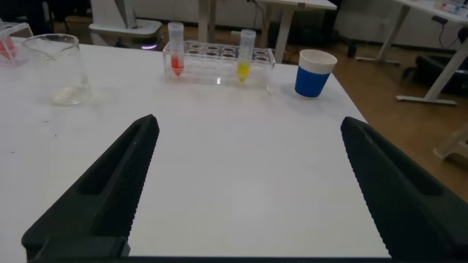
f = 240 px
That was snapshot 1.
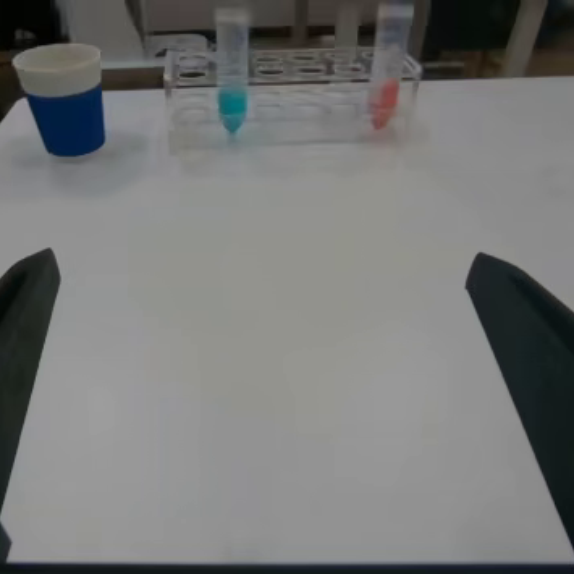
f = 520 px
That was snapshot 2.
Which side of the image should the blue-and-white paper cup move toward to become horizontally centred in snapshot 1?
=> left
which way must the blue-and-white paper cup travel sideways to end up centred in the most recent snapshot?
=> right
